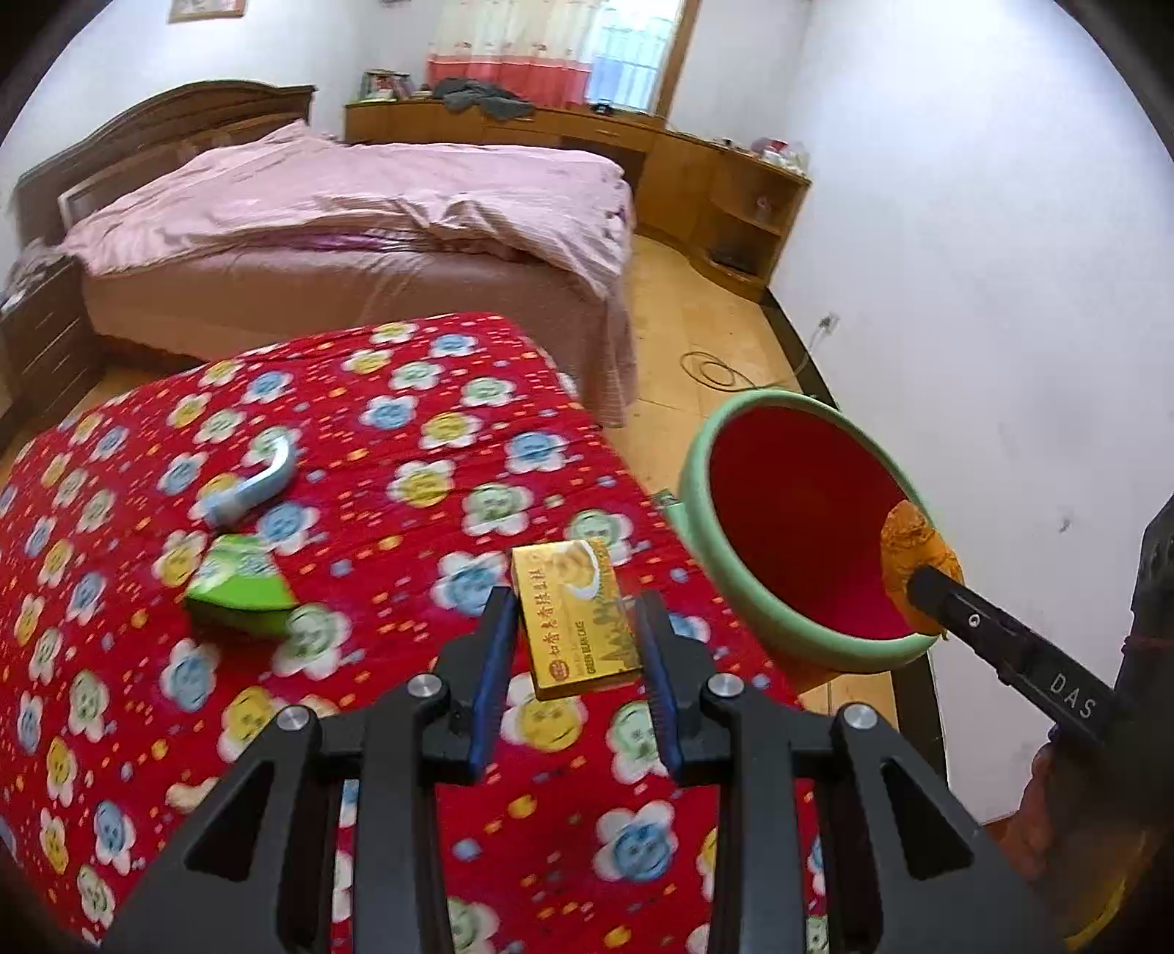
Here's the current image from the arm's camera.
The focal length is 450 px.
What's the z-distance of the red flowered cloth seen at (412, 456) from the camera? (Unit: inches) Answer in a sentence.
Measured from the camera, the red flowered cloth seen at (412, 456) is 10.5 in away.
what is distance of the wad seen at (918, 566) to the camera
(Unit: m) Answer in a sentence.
The z-distance from the camera to the wad seen at (918, 566) is 0.152 m.
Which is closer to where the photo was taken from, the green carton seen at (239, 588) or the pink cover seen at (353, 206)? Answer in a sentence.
Between the green carton seen at (239, 588) and the pink cover seen at (353, 206), the lens is nearest to the green carton.
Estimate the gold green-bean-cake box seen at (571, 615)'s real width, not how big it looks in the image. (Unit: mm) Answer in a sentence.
The width of the gold green-bean-cake box seen at (571, 615) is 27 mm.
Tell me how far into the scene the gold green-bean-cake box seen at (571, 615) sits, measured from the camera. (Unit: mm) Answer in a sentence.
From where the picture was taken, the gold green-bean-cake box seen at (571, 615) is about 113 mm away.
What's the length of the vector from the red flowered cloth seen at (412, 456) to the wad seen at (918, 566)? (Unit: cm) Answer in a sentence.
The red flowered cloth seen at (412, 456) and the wad seen at (918, 566) sit about 27.9 cm from each other.
